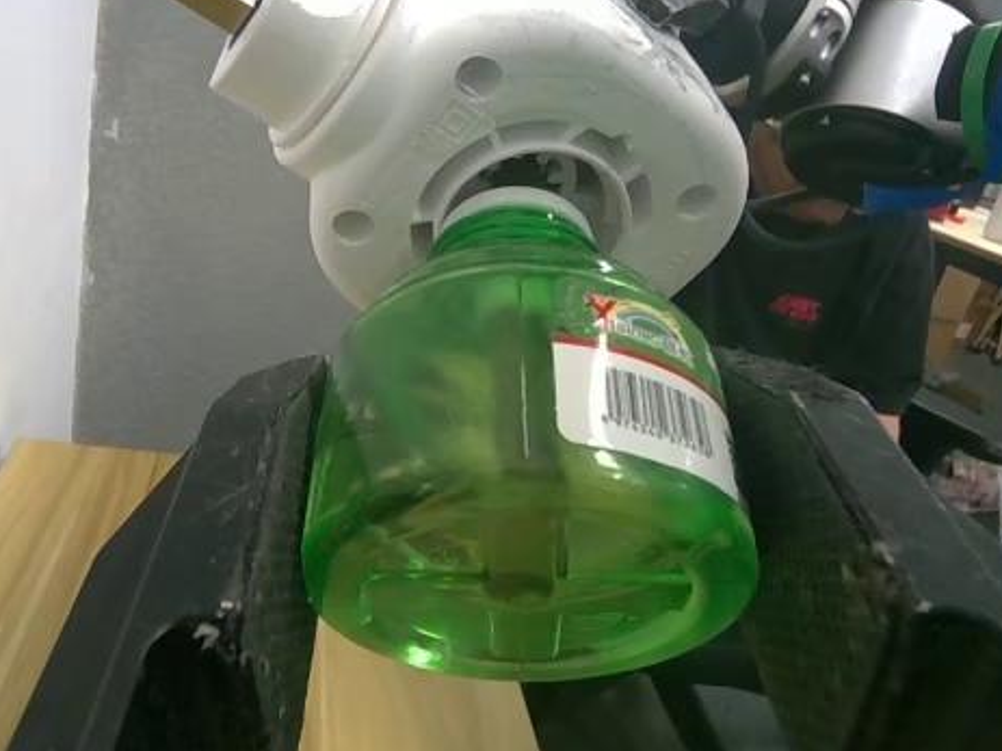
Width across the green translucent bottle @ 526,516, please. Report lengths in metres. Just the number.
0.038
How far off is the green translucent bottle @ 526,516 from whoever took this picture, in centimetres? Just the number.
6.7
